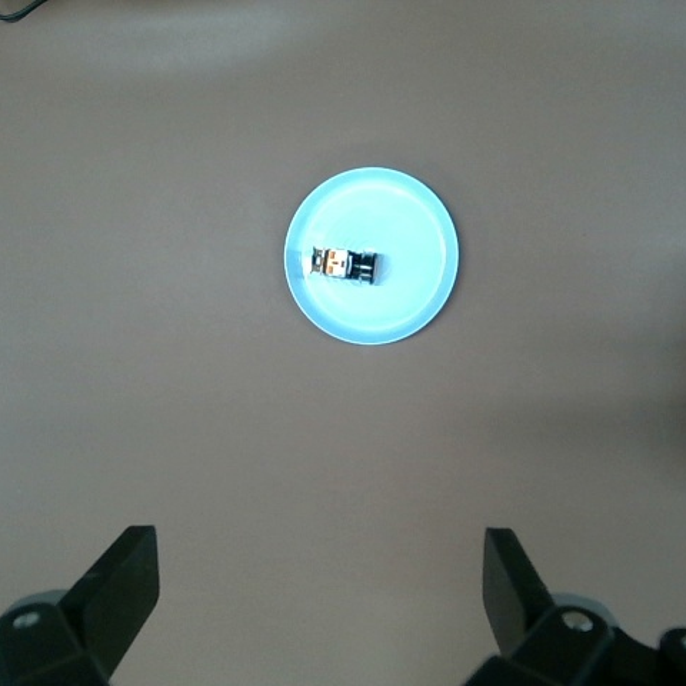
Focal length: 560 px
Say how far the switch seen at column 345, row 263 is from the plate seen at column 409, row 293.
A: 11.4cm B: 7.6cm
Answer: B
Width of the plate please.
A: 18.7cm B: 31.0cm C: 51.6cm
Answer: A
